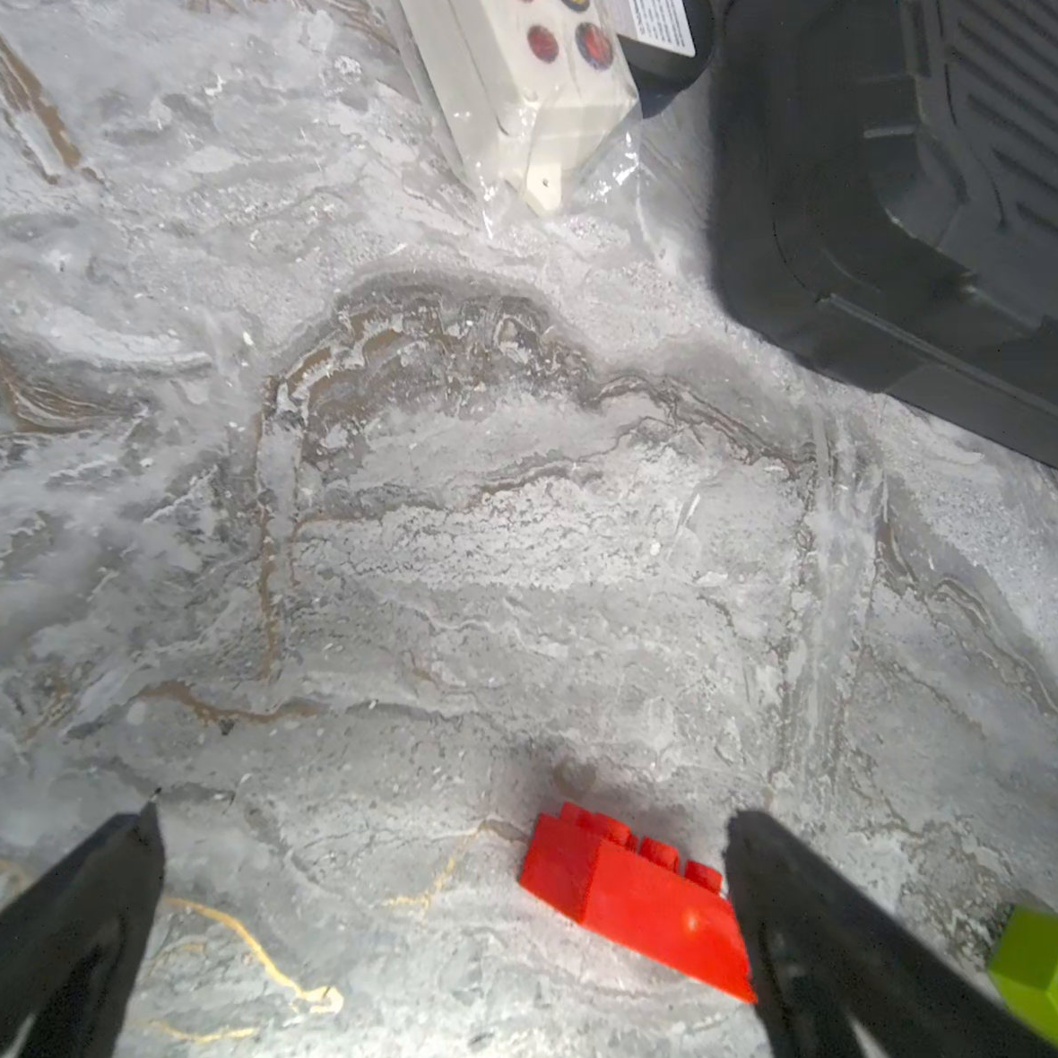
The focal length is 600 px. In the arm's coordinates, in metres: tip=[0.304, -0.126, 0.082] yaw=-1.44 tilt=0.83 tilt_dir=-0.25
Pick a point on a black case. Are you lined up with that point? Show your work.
Black case: at (961, 240)
Going straight down, the gripper lands at: (343, 789)
Error right in the image ≈ 0.177 m
Error up in the image ≈ 0.153 m
Image right, in the arm's axes = (cos(yaw), sin(yaw)) = (cos(-1.44), sin(-1.44)) = (0.130, -0.991)
Image up, in the arm's axes = (-sin(yaw), cos(yaw)) = (0.991, 0.130)
Move = error right × image right + error up × image up = 0.177 × (0.130, -0.991) + 0.153 × (0.991, 0.130) = (0.175, -0.156) m
New position = tip + move = (0.304, -0.126) + (0.175, -0.156) = (0.479, -0.282) m
Length of the move = √(0.175² + (-0.156)²) = 0.234 m
Lined up (within 0.02 m)? 0.234 ≥ 0.02, so no
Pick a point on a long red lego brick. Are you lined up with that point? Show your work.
Long red lego brick: at (602, 876)
Going straight down, the gripper lands at: (343, 789)
Error right in the image ≈ 0.058 m
Error up in the image ≈ -0.018 m
Image right, in the arm's axes = (cos(yaw), sin(yaw)) = (cos(-1.44), sin(-1.44)) = (0.130, -0.991)
Image up, in the arm's axes = (-sin(yaw), cos(yaw)) = (0.991, 0.130)
Move = error right × image right + error up × image up = 0.058 × (0.130, -0.991) + (-0.018) × (0.991, 0.130) = (-0.010, -0.060) m
New position = tip + move = (0.304, -0.126) + (-0.010, -0.060) = (0.294, -0.186) m
Length of the move = √((-0.010)² + (-0.060)²) = 0.061 m
Lined up (within 0.02 m)? 0.061 ≥ 0.02, so no
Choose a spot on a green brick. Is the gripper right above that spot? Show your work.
Green brick: at (1051, 969)
Going straight down, the gripper lands at: (343, 789)
Error right in the image ≈ 0.254 m
Error up in the image ≈ -0.067 m
Image right, in the arm's axes = (cos(yaw), sin(yaw)) = (cos(-1.44), sin(-1.44)) = (0.130, -0.991)
Image up, in the arm's axes = (-sin(yaw), cos(yaw)) = (0.991, 0.130)
Move = error right × image right + error up × image up = 0.254 × (0.130, -0.991) + (-0.067) × (0.991, 0.130) = (-0.033, -0.260) m
New position = tip + move = (0.304, -0.126) + (-0.033, -0.260) = (0.271, -0.386) m
Length of the move = √((-0.033)² + (-0.260)²) = 0.262 m
Lined up (within 0.02 m)? 0.262 ≥ 0.02, so no
